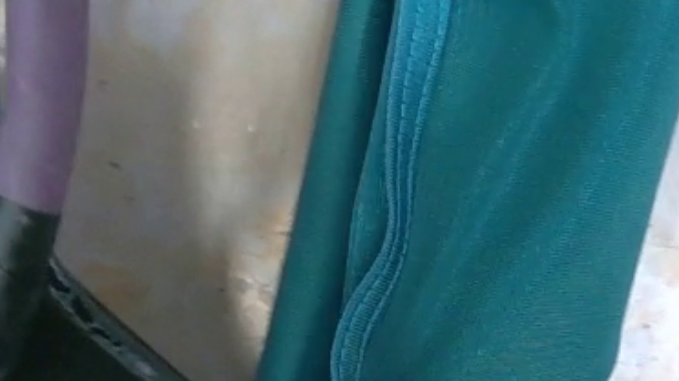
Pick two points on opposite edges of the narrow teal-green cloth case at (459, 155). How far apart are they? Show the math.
Actual size ≈ 7.7 cm
Opposite edges: (318, 116), (648, 209)
Apparent size = √((648 − 318)² + (209 − 116)²) = 343 px
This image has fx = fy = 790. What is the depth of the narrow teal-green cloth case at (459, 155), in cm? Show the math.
Distance = focal length × actual size / apparent size = 790 × 7.7 / 343 = 17.7 cm
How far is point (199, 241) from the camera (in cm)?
18.7
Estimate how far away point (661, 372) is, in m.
0.190
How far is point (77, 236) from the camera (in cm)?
18.7
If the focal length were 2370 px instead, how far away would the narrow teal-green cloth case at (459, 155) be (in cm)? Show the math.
Distance = focal length × actual size / apparent size = 2370 × 7.7 / 343 = 53.2 cm
